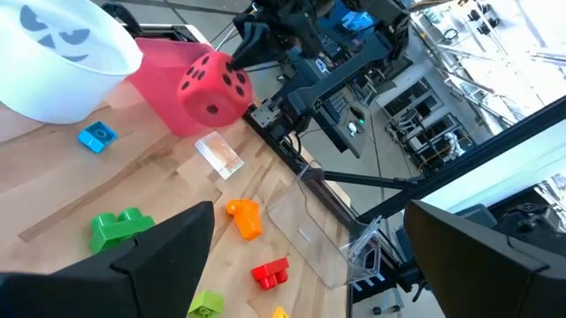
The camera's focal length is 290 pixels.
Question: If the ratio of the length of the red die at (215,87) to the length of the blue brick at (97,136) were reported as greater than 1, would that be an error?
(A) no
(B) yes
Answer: (A)

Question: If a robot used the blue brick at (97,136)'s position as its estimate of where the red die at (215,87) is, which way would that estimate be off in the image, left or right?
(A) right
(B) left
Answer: (B)

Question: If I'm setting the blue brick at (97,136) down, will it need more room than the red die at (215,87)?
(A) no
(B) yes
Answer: (A)

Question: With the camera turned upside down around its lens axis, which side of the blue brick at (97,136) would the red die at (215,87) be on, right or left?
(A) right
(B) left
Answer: (B)

